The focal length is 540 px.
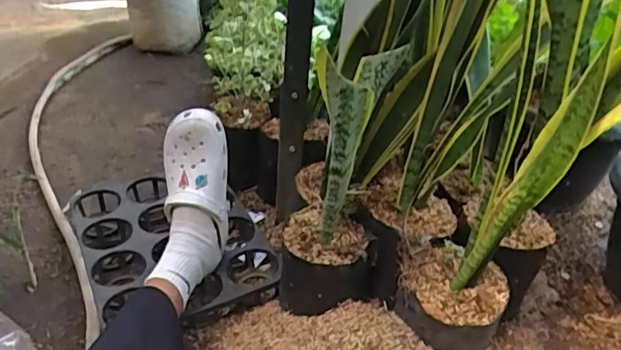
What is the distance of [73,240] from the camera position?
1.072m

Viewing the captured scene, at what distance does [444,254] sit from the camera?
33.12 inches

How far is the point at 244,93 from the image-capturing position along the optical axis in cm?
120.7

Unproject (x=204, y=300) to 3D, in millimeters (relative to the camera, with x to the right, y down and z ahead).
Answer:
(-177, 210, 897)

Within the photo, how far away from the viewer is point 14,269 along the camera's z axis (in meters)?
1.000

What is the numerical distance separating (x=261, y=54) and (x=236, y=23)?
0.172m

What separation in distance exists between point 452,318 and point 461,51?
0.386 metres

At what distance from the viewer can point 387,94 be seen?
90.4 cm

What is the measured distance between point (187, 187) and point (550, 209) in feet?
2.655

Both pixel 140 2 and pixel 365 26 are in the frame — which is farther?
pixel 140 2

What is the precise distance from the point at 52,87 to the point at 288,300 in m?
1.082

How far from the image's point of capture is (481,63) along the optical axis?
1030 millimetres

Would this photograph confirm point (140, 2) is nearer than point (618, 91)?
No

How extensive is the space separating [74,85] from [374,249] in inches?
44.53

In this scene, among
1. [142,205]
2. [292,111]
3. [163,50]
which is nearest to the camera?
[292,111]

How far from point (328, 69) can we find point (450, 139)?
0.288m

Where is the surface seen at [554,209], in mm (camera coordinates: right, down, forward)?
(550, 77, 1207)

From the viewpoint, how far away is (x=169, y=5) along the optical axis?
1.723m

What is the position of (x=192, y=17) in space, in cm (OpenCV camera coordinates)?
(-40.3, -53.7, 183.2)

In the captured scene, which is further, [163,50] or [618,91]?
[163,50]

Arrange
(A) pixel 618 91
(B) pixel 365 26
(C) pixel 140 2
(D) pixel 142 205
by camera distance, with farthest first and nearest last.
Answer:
(C) pixel 140 2, (D) pixel 142 205, (B) pixel 365 26, (A) pixel 618 91

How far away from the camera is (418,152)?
0.863 meters

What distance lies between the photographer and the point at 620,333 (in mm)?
921
